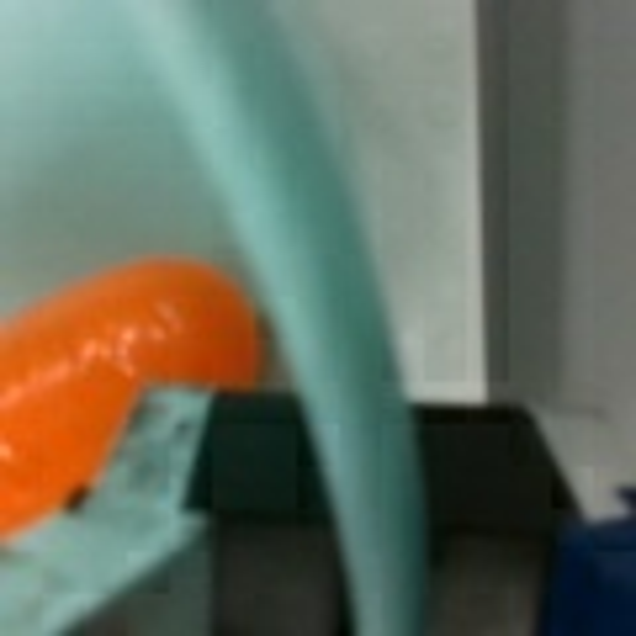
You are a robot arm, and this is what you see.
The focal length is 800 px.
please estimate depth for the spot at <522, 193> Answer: 11.3 cm
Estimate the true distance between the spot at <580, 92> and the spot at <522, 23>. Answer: 1.2 cm
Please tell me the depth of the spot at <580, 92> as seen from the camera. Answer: 11.0 cm
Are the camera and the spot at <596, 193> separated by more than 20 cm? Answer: nope
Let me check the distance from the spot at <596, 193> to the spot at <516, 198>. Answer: 1.1 cm
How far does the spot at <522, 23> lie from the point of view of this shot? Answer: 11.0 cm
